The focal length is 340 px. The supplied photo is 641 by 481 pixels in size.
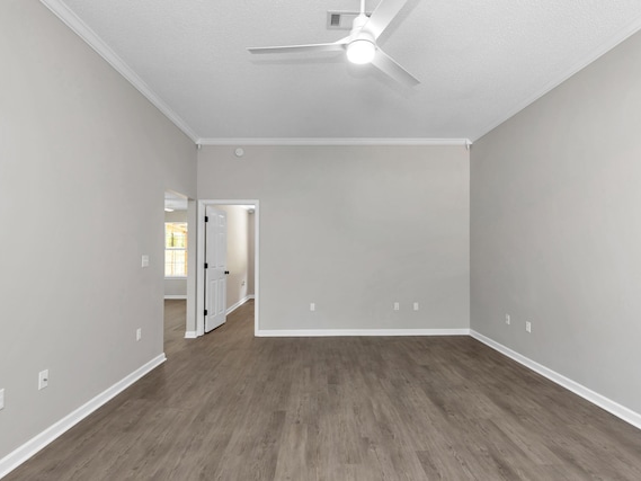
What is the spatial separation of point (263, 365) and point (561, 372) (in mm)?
2991

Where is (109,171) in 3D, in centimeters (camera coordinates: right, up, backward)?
(-183, 60, -290)

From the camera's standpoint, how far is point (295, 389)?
10.2 feet

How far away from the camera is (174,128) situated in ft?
13.9

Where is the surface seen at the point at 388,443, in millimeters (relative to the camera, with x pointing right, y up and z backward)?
(452, -1358, -2252)

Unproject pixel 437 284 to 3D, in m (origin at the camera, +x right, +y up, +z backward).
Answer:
(1.77, -0.66, -5.09)

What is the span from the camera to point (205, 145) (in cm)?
505

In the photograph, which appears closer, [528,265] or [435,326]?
[528,265]

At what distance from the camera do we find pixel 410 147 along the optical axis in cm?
512

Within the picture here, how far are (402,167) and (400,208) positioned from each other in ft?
2.08

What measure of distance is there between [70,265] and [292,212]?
3.05 m

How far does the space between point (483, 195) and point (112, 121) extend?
4505 mm

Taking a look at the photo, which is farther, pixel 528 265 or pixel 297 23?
pixel 528 265

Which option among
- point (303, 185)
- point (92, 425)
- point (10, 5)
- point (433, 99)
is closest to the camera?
point (10, 5)

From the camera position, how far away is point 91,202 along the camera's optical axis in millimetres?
2650

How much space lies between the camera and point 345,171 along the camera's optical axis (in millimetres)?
5082

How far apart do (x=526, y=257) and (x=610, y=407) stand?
1571mm

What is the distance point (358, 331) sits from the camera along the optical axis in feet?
16.5

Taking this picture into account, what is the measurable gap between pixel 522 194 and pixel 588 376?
1.95 metres

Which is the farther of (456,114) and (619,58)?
(456,114)

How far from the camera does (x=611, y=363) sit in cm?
271

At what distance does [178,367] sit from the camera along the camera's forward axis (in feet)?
12.1

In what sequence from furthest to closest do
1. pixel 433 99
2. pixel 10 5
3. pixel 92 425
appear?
pixel 433 99, pixel 92 425, pixel 10 5
